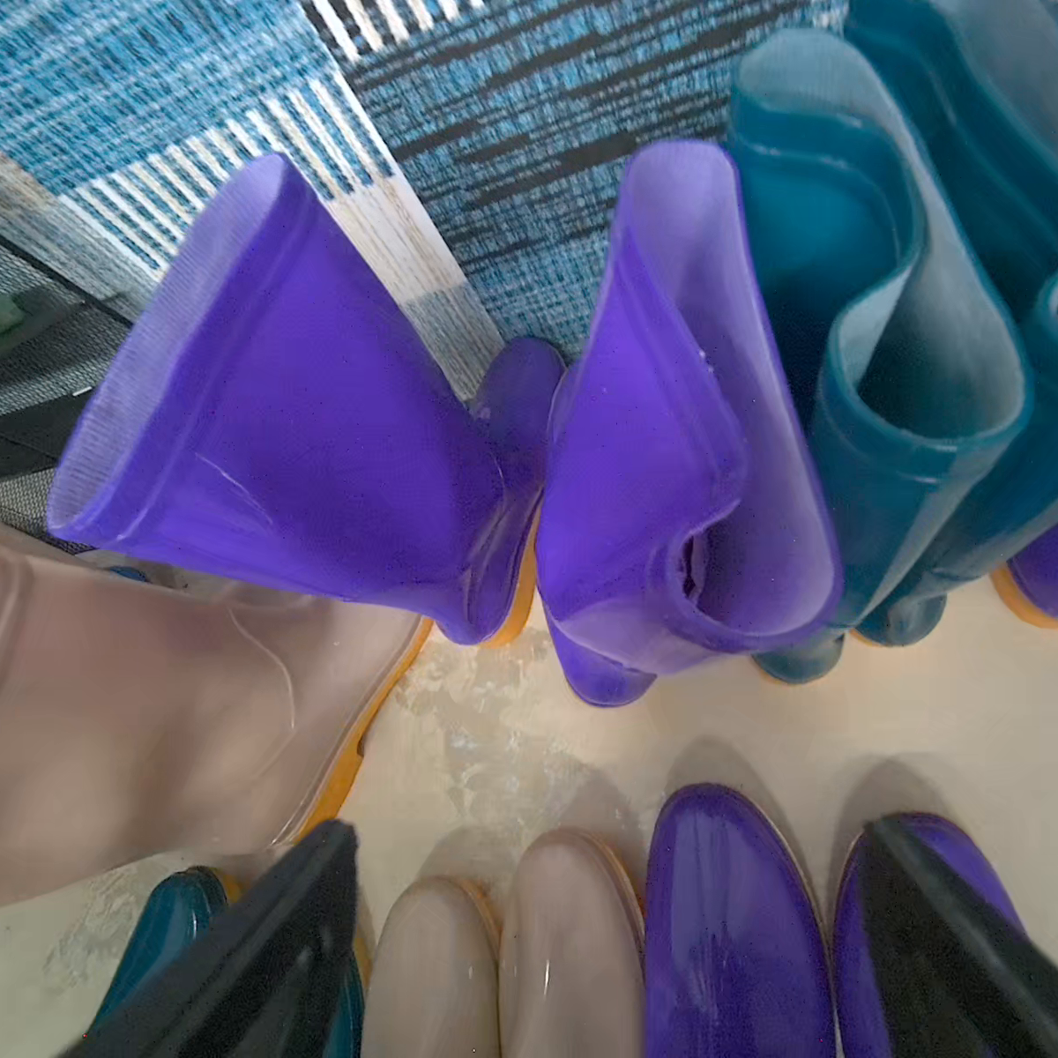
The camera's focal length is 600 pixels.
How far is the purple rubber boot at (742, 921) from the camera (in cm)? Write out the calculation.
Physical span ≈ 8.7 cm
Endpoints: (647, 921), (817, 921)
Apparent span = 817 - 647 = 170 px
Depth = focal length * physical span / apparent span = 600 * 8.7 / 170 = 30.7 cm
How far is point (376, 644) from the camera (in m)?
0.42
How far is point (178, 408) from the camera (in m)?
0.22
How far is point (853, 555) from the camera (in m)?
0.17
